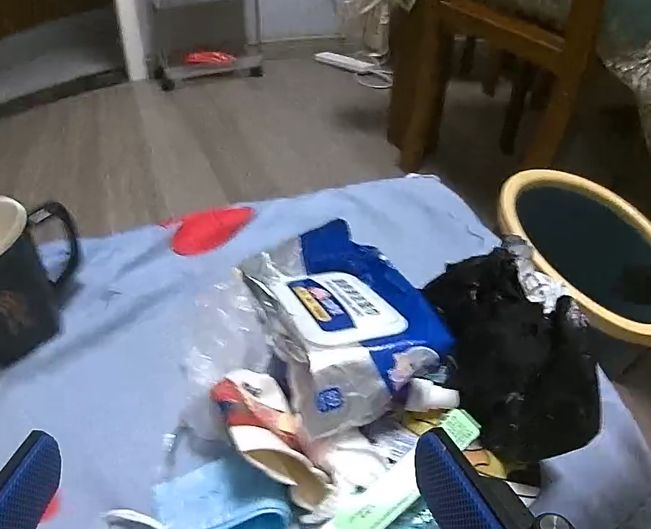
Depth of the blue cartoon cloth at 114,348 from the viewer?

30.3 cm or so.

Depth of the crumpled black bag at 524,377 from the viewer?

24.2 cm or so.

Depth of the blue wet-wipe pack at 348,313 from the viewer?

26.1 cm or so.

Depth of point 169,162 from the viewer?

96.4 cm or so.

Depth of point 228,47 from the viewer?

141.7 cm or so.

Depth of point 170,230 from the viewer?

38.5 cm or so.

